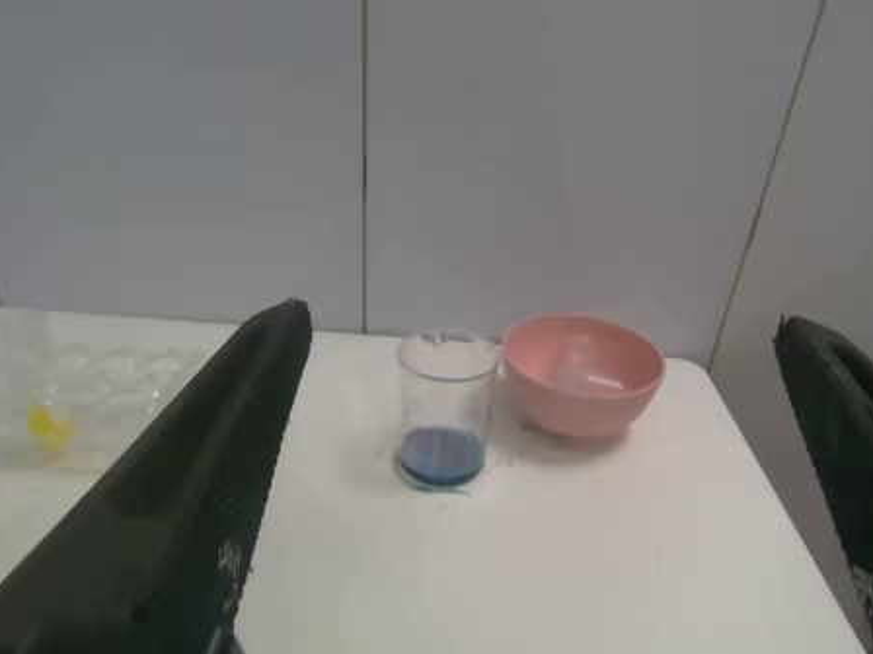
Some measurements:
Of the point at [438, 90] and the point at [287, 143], the point at [438, 90] is higher.
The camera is 34.9 cm above the work surface.
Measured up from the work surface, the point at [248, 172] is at 17.2 cm.
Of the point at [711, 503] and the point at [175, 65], the point at [711, 503] is lower.
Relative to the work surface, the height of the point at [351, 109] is 24.0 cm.
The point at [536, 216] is 15.2 cm above the work surface.
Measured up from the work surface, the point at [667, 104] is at 27.1 cm.
